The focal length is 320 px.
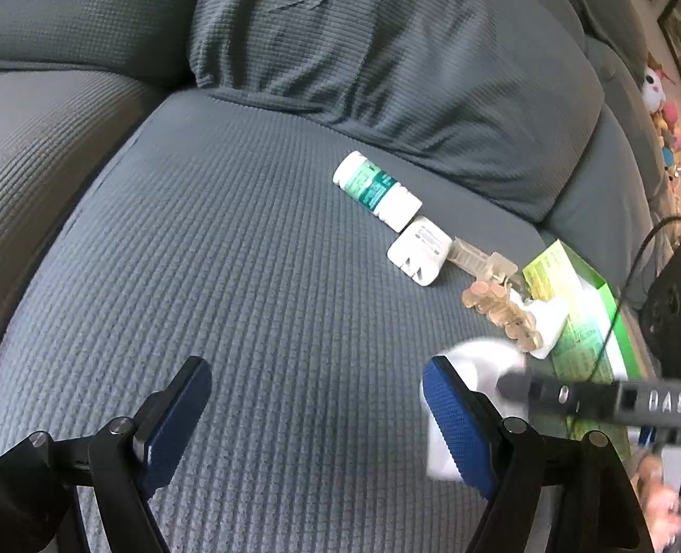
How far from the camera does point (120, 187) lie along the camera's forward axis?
20.4 cm

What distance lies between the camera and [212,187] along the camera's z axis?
9.48 inches

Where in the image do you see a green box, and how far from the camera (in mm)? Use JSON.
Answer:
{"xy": [578, 313], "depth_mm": 291}

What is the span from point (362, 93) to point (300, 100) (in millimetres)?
78

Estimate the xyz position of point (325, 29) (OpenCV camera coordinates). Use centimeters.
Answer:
(-1.2, -28.2, 28.9)

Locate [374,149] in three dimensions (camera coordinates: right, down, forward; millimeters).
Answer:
(48, -173, 414)

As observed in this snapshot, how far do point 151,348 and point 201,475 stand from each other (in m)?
0.073

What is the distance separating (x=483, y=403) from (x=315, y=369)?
0.385 feet

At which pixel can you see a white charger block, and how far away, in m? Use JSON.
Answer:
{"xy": [419, 253], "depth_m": 0.264}

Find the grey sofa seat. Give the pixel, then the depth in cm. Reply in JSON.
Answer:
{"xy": [244, 282], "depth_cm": 20.1}

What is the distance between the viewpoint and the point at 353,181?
0.938 ft

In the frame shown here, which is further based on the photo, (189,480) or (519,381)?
(519,381)

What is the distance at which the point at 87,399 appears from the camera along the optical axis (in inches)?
4.57

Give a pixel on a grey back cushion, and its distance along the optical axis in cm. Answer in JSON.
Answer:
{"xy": [374, 47], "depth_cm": 31.1}

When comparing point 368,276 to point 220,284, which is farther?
point 368,276

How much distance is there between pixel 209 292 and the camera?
0.186 m

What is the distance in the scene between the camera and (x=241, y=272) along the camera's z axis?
0.204 m

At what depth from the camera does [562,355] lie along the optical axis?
295 millimetres

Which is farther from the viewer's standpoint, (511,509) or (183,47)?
(183,47)

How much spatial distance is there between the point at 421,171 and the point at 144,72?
1.308 ft

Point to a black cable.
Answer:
[625,288]

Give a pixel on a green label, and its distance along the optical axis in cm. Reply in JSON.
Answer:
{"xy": [375, 190], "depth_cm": 28.3}

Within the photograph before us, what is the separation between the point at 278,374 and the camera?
0.571 ft
